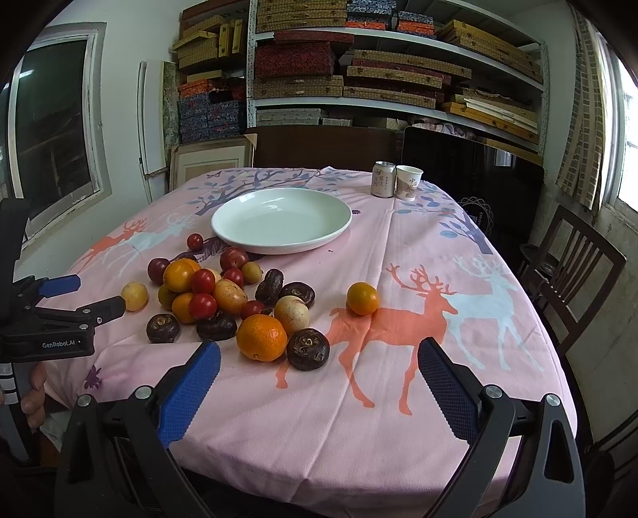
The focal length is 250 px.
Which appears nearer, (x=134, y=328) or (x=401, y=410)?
(x=401, y=410)

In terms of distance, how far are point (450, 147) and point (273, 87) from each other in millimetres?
1059

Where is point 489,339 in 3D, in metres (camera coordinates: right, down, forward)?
(0.198, 0.080, 0.232)

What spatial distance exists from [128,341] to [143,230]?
1.101 ft

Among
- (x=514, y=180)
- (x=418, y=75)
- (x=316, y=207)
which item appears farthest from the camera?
(x=514, y=180)

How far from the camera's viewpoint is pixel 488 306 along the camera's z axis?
0.279m

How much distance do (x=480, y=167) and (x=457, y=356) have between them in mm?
1328

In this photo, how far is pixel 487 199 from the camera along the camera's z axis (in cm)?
115.6

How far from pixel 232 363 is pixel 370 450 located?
0.484 feet

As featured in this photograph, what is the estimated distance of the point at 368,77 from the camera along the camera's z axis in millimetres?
1019

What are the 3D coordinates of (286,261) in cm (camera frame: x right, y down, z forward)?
(-5.1, -1.5, 36.7)

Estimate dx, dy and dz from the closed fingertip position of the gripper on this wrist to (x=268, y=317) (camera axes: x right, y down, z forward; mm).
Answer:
(-49, 5, 91)

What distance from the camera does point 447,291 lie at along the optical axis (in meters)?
0.314

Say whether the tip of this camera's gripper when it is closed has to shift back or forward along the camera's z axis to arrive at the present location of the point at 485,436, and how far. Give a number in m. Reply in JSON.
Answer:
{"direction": "back", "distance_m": 0.085}

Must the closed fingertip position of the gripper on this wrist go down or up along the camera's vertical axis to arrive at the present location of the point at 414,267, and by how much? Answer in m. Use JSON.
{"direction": "up", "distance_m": 0.043}

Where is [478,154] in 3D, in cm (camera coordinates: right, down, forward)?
(87.9, -65.6, 104.5)

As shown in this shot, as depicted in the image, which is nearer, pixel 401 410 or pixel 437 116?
pixel 401 410

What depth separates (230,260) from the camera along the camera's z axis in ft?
1.041

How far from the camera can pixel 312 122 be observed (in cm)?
127.4

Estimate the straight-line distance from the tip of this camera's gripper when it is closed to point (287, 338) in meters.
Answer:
0.113

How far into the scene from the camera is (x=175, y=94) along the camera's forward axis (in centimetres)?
118.9

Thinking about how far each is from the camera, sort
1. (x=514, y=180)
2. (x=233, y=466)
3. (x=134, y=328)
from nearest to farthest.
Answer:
1. (x=233, y=466)
2. (x=134, y=328)
3. (x=514, y=180)

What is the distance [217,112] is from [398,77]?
116.9 cm

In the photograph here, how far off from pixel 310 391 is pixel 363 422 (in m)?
0.053

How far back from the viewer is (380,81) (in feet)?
3.442

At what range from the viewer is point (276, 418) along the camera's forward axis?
6.60 inches

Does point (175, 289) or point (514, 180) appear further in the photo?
point (514, 180)
